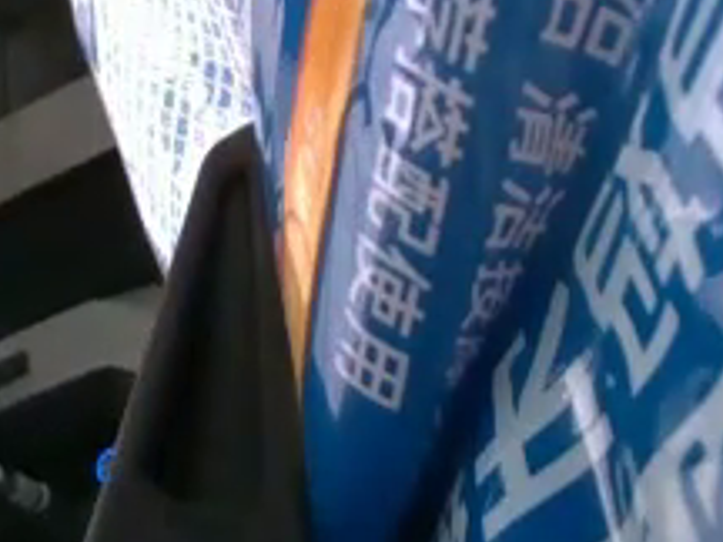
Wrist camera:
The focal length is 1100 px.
[request] Say the depth of point column 239, row 165.
[reply] 105 millimetres
[request] what depth is point column 38, row 393 at
[reply] 443 millimetres
[request] I'd like the distance from the camera to point column 182, row 51.
[reply] 124 millimetres
